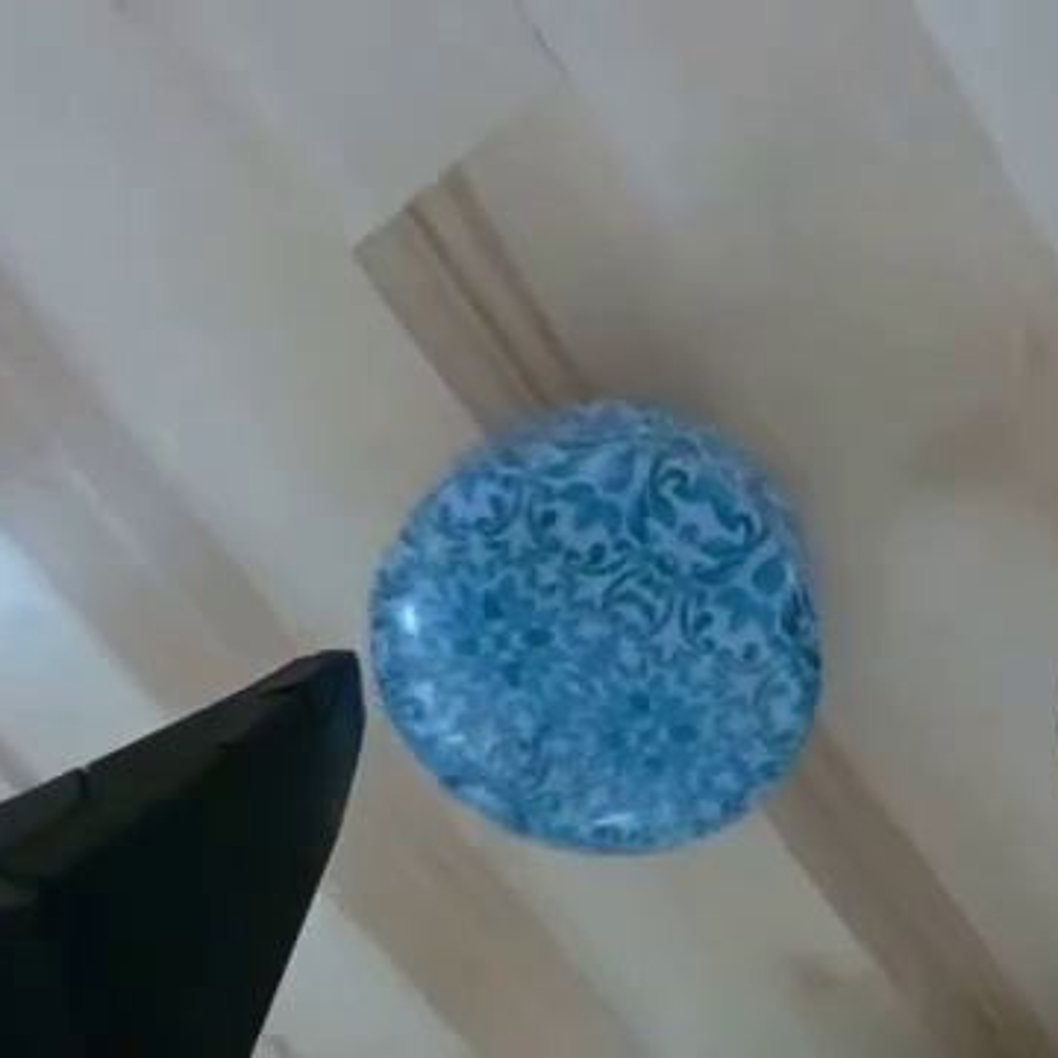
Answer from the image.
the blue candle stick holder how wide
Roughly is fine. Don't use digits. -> Six centimetres.
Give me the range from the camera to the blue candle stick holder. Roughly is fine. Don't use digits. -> Twelve centimetres.
